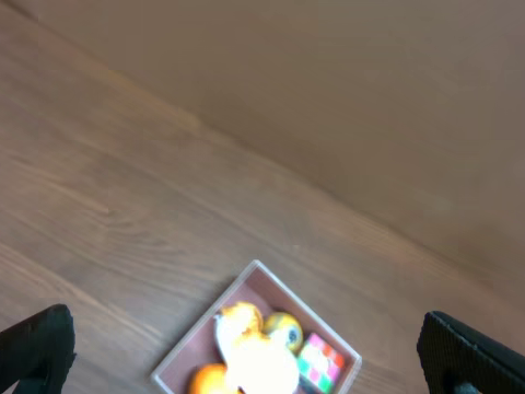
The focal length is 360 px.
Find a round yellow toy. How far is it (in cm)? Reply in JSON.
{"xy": [283, 328], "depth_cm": 48.9}
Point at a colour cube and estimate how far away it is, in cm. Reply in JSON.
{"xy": [319, 360], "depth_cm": 48.4}
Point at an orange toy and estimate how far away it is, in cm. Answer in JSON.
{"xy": [216, 370], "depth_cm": 44.7}
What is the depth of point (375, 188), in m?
0.638
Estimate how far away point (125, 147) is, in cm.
61.6
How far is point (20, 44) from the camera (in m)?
0.650
